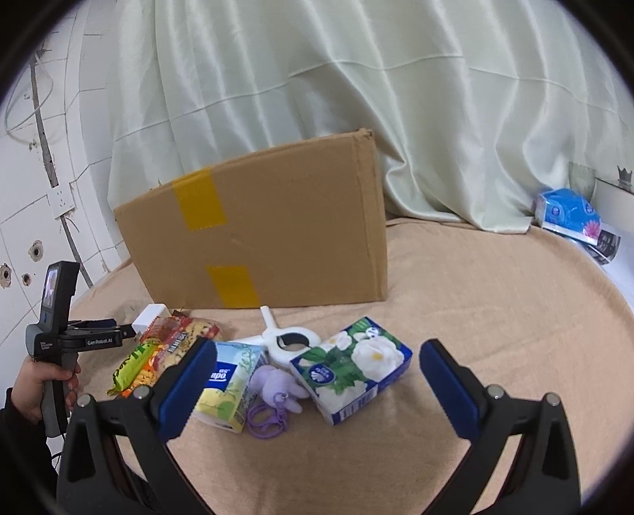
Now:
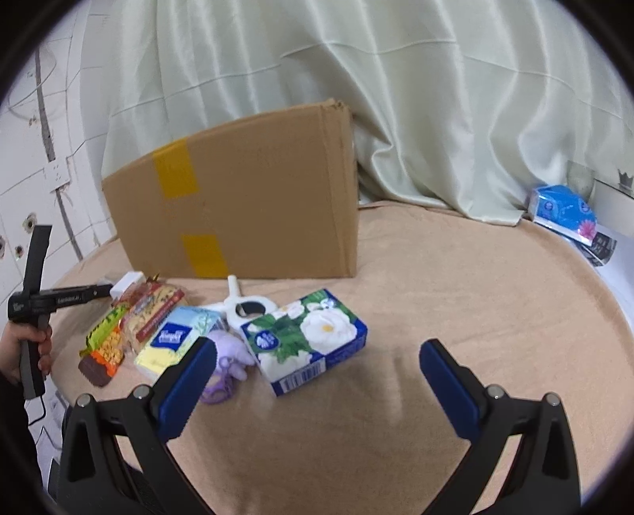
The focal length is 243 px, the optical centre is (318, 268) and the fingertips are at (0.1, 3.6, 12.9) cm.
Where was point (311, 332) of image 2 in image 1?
[362, 361]
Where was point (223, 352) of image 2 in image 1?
[276, 389]
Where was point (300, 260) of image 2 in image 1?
[334, 287]
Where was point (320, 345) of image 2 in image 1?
[373, 373]
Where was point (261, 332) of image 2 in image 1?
[314, 366]
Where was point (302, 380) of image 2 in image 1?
[358, 407]
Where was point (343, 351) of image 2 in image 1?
[392, 376]
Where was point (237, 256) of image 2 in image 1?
[268, 286]
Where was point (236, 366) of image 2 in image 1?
[289, 400]
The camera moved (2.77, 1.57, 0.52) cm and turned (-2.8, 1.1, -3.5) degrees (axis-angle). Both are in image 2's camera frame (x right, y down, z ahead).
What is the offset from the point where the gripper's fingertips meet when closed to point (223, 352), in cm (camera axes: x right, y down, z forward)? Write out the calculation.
Match in image 1: (276, 389)
Lens distortion: too large to triangulate
Estimated depth ≈ 14.7 cm
Right of the camera ≈ -6.4 cm
Down from the camera ≈ 5.7 cm
Offset = (right, down, depth) - fingertips = (-6.4, 5.7, 14.7) - (0.1, 3.6, 12.9) = (-6.5, 2.1, 1.8) cm
Would the fingertips close on that exact spot? no
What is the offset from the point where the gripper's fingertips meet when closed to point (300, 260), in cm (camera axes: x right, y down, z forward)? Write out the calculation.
Match in image 1: (334, 287)
Lens distortion: small
Corrected for the turn = (334, 287) rotated by (2.8, -1.1, 3.5) degrees = (328, 276)
Shift in x = 328 - 300 = 28 px
Pixels from centre = 328 - 318 = 10 px
Depth = (focal length * move right - pixels from centre * move ahead) / shift = (243 * 2.77 - 10 * 0.52) / 28 = (673.11 - 5.2) / 28 = 667.91 / 28 = 23.9 cm
Right of the camera = (x - centre x) * depth / focal length = (300 - 318) * 23.9 / 243 = -1.8 cm
Down from the camera = (y - centre y) * depth / focal length = (260 - 268) * 23.9 / 243 = -0.8 cm
Offset = (right, down, depth) - fingertips = (-1.8, -0.8, 23.9) - (0.1, 3.6, 12.9) = (-1.9, -4.4, 11.0) cm
Would the fingertips close on that exact spot? no
